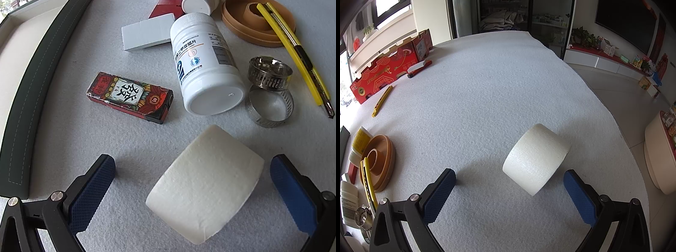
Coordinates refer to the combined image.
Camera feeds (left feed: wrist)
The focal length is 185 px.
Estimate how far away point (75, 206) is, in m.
0.059
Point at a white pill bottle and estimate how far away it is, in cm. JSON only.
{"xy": [206, 67], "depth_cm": 9.9}
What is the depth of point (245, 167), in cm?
7.6
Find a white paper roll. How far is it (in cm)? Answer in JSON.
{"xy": [206, 184], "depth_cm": 7.0}
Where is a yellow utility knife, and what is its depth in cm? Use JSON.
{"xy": [296, 52], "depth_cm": 13.8}
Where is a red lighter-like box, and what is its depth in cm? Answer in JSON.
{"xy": [129, 96], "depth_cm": 12.3}
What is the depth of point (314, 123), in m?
0.123
